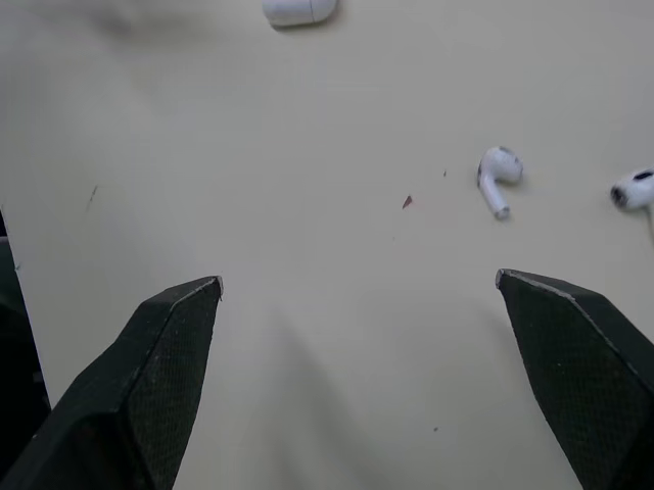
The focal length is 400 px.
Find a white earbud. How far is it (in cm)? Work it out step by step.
Pixel: (498, 165)
Opposite edges: (488, 207), (507, 149)
Apparent size = sqrt((507 - 488)^2 + (207 - 149)^2) = 61 px
Real size ≈ 2.6 cm
Distance from the camera = focal length * real size / apparent size = 400 * 2.6 / 61 = 17.0 cm
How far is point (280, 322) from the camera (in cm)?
14.7
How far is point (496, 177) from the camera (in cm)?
16.7
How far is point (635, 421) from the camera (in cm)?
5.8
